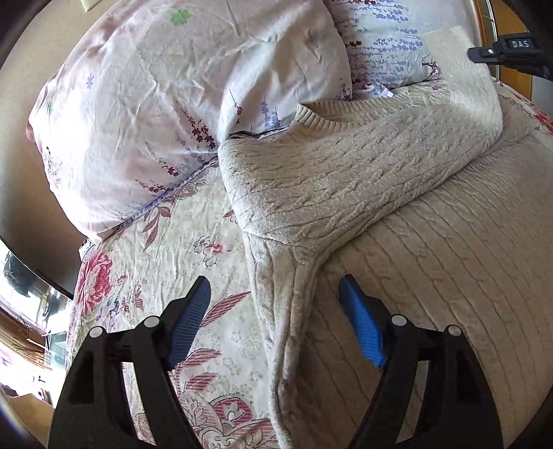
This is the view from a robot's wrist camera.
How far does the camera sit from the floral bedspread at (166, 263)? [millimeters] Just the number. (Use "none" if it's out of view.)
186
